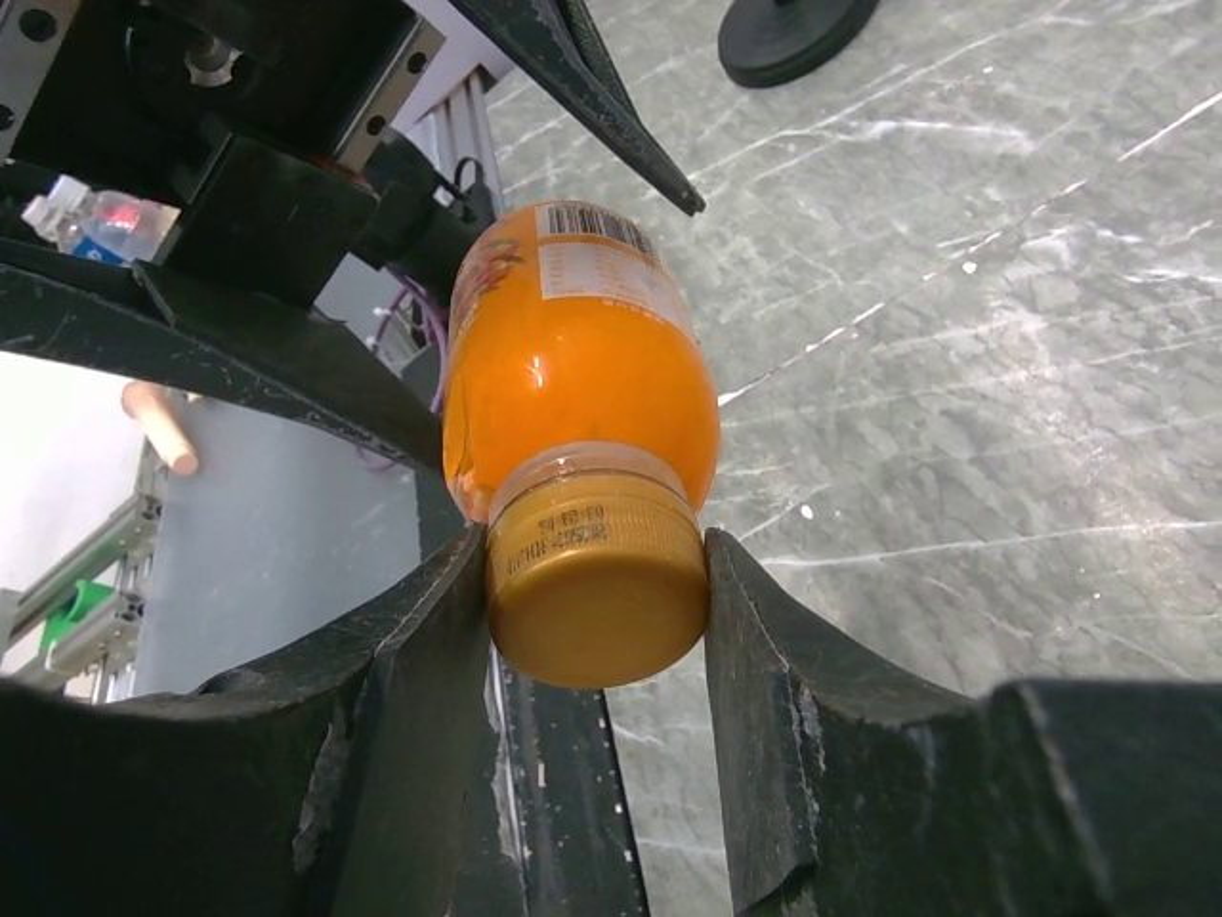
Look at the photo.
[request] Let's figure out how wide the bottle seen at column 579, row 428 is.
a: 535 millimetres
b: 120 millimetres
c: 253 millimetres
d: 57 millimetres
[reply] d
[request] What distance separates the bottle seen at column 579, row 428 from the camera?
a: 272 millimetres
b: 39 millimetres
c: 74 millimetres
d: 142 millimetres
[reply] d
